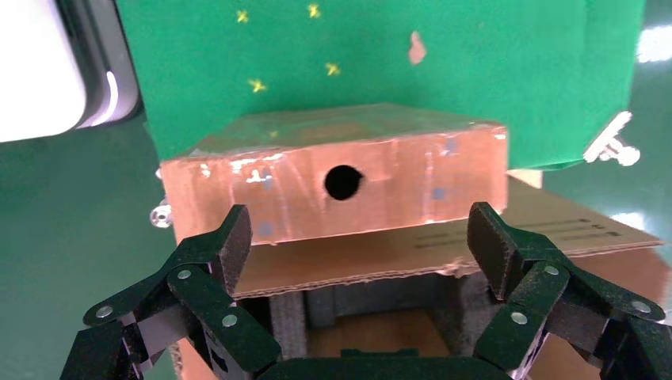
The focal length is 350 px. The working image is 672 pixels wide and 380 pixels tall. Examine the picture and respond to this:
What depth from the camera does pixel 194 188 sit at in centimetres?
17.0

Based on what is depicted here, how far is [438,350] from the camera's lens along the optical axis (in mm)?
489

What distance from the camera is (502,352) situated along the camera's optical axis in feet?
0.262

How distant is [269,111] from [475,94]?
232mm

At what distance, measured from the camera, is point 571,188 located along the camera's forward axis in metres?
0.449

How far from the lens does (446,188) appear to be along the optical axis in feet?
0.639

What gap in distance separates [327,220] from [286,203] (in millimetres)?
25

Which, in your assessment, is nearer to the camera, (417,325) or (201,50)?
(201,50)

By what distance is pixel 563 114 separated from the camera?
0.402 m

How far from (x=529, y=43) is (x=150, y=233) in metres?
0.494

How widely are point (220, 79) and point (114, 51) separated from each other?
0.110 metres

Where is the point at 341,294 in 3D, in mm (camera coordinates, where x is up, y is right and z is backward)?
(-149, 5, -514)

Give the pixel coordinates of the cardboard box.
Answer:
(333,186)

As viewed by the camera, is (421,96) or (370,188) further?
(421,96)

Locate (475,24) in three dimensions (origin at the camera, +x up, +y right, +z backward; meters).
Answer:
(0.180, 0.146, -0.365)

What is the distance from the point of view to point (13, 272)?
0.440 meters

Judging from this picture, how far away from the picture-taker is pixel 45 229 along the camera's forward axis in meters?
0.423

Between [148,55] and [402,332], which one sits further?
[402,332]
